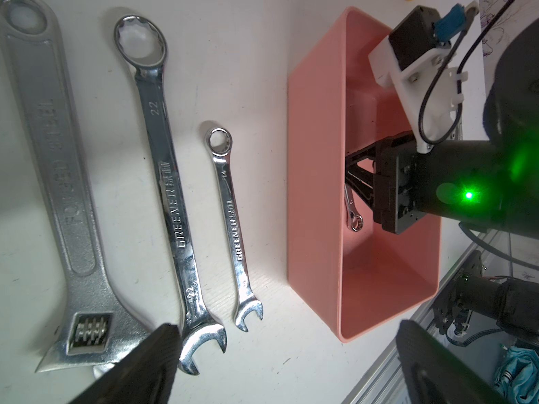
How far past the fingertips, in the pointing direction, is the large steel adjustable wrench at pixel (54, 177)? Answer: About 7.0 centimeters.
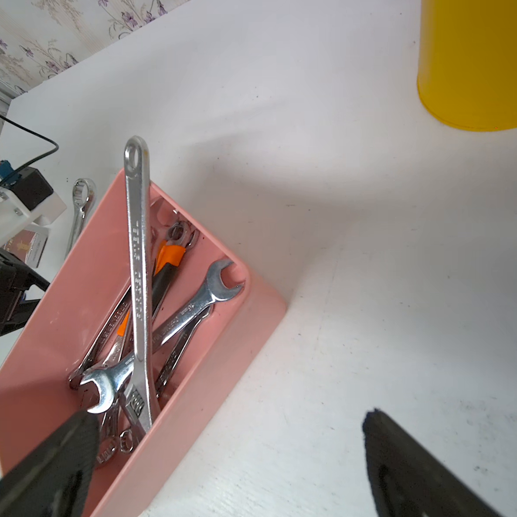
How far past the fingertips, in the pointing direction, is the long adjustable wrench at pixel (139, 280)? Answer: About 13.4 centimeters.
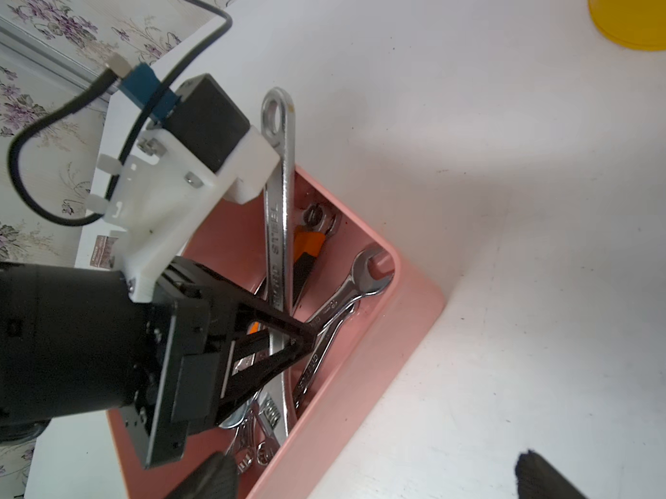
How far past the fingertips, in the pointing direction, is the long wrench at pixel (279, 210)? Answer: About 12.3 centimeters.
